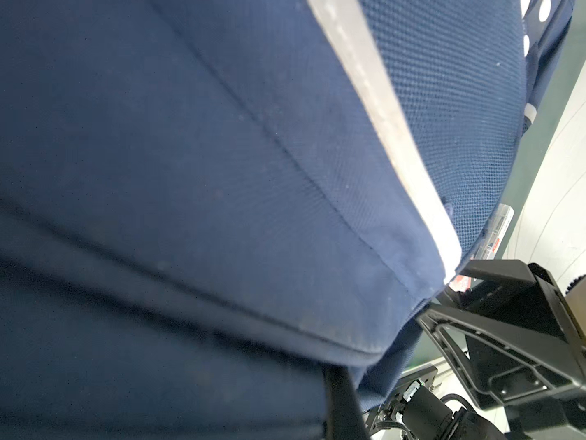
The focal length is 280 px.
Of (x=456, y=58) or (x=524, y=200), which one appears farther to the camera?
(x=524, y=200)

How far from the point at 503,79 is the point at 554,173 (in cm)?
72.5

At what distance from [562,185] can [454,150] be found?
739 millimetres

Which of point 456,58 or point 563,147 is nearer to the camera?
point 456,58

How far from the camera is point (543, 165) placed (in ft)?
1.97

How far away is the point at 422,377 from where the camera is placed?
46.5 centimetres

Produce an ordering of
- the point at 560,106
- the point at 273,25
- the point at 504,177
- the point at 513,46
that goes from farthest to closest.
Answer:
the point at 560,106 > the point at 504,177 > the point at 513,46 > the point at 273,25

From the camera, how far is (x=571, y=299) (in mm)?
166

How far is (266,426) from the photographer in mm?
65

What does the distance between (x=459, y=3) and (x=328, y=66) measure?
4.2 centimetres

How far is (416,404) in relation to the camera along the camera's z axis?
432mm

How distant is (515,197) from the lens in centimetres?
53.7

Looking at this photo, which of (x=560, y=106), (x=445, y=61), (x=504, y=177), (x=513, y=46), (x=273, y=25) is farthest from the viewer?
(x=560, y=106)

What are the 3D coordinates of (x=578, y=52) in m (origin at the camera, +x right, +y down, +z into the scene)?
(0.575, -0.314, 0.497)

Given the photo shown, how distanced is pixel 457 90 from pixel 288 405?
0.289ft

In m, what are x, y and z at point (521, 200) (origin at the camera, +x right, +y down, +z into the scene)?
(0.494, -0.041, 0.561)

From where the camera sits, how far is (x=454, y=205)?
98mm

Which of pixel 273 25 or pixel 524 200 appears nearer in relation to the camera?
pixel 273 25

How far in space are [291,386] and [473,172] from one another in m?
0.09

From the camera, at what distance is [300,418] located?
67 mm

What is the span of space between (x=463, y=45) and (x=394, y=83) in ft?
0.09

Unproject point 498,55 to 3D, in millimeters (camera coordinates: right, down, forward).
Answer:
(66, -49, 81)

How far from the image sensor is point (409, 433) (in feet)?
1.42
